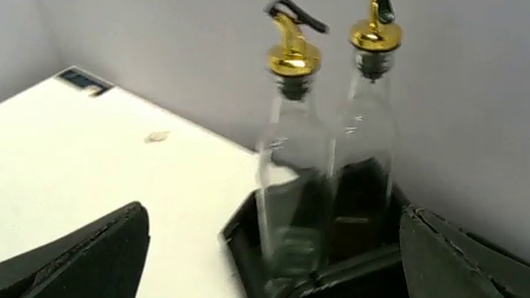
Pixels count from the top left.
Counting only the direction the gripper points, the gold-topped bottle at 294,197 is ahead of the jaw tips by 5.2 inches.
